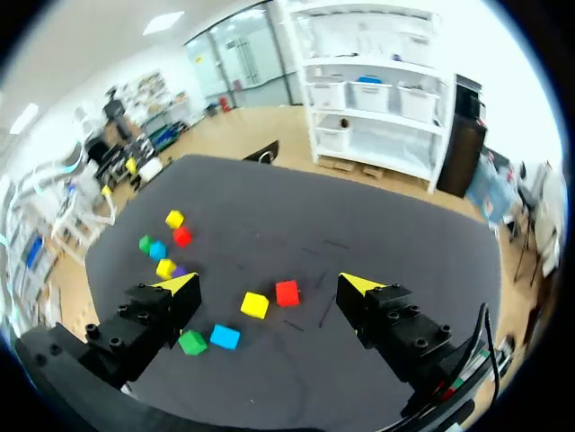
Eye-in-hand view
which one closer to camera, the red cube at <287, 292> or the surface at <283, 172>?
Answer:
The red cube at <287, 292> sits closer.
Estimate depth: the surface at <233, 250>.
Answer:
Looks like 36.7 centimeters.
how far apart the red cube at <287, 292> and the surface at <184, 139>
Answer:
About 422.4 centimeters, straight-line.
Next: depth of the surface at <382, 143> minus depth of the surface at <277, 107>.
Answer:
About -208.8 centimeters.
